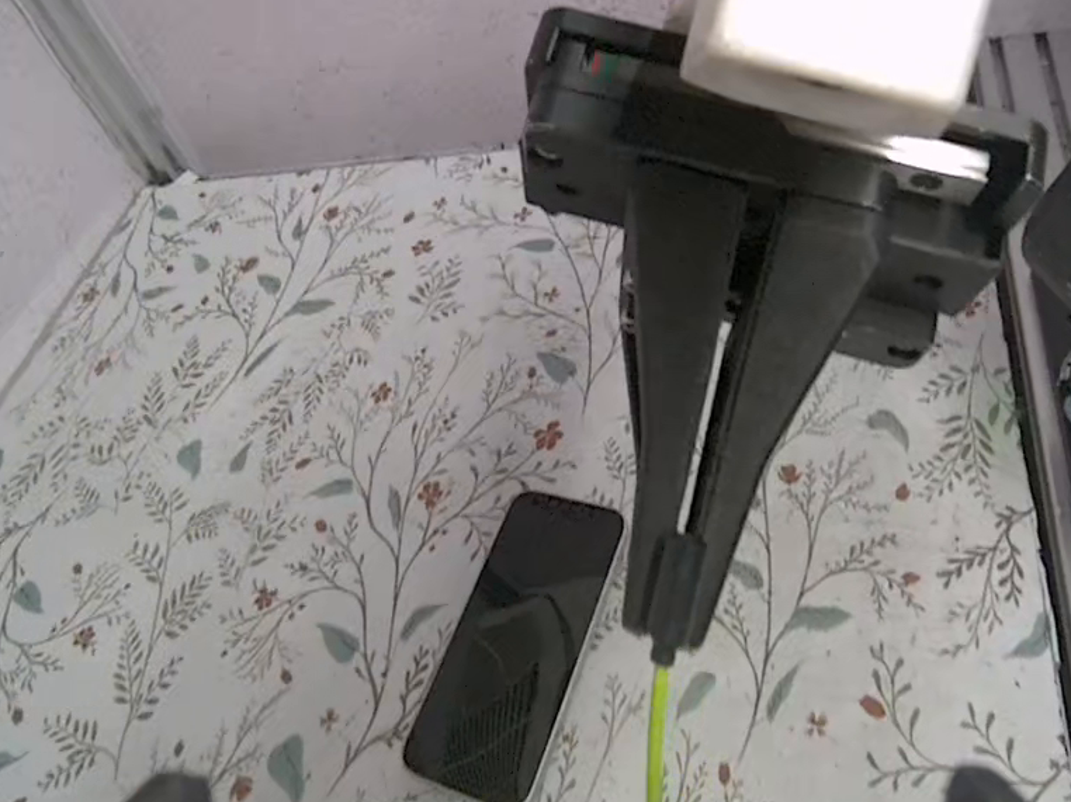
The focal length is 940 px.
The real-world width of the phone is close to 6.5 cm.
